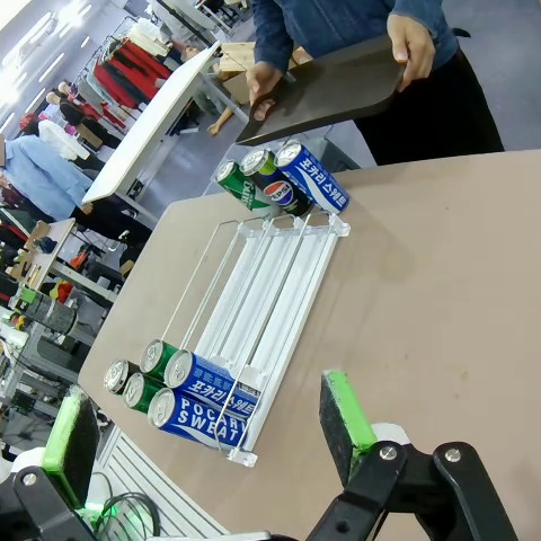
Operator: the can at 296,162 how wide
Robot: 4.8 cm.
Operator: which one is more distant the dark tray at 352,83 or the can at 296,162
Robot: The dark tray.
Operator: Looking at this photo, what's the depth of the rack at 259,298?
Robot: 67.0 cm.
